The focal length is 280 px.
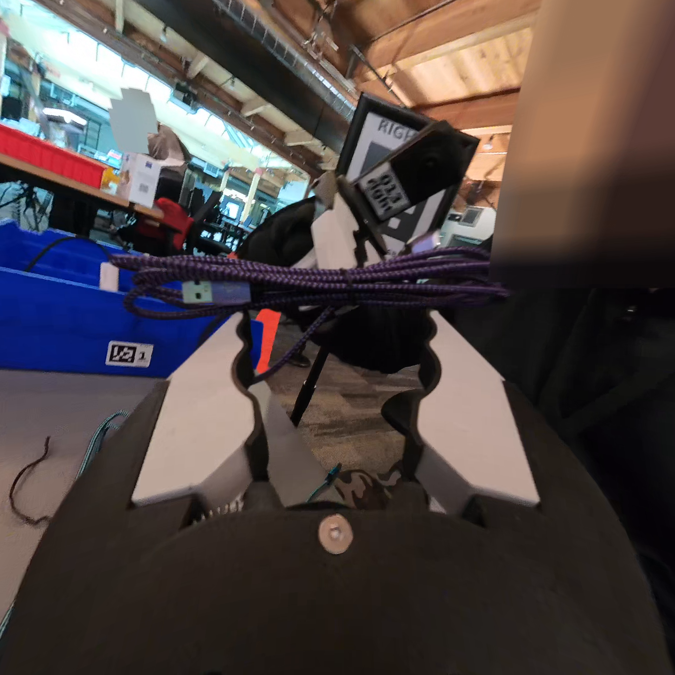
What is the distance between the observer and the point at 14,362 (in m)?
0.27

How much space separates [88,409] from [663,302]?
52.0 centimetres

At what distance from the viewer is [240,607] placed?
0.135ft

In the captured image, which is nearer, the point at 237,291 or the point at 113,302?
the point at 237,291

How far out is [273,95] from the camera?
145.13 inches

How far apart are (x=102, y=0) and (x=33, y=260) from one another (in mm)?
7299

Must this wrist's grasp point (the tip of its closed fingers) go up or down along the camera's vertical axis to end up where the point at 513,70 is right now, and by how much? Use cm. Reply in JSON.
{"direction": "up", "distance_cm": 284.3}

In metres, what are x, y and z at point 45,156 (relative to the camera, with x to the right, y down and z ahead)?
(-1.221, -0.756, 1.186)

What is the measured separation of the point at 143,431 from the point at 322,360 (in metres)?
0.64

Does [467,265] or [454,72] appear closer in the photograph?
[467,265]

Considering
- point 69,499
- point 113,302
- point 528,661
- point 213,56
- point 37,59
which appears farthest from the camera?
point 37,59

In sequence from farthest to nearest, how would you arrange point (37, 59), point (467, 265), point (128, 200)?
point (37, 59)
point (128, 200)
point (467, 265)

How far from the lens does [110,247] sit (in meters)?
0.42

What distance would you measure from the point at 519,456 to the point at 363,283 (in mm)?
81

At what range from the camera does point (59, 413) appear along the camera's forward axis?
0.25 metres

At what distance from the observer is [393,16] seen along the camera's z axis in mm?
3057

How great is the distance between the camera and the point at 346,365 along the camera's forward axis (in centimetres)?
286.3

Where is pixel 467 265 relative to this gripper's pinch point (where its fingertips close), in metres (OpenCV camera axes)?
(0.053, -0.014, -0.035)

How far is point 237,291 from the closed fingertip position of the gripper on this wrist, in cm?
5.3

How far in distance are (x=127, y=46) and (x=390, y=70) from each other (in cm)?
477.0

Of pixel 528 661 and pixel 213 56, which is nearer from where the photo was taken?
pixel 528 661

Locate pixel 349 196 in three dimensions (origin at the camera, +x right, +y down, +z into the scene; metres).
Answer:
(0.009, -0.105, 0.210)

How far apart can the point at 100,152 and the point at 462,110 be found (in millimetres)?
5826

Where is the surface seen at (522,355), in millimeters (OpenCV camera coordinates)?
(200, 19, 305)

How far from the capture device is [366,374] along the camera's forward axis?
9.359ft

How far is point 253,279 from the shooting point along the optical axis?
0.383 feet

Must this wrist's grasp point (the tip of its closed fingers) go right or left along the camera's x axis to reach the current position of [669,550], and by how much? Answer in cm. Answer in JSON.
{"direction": "right", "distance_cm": 23.0}
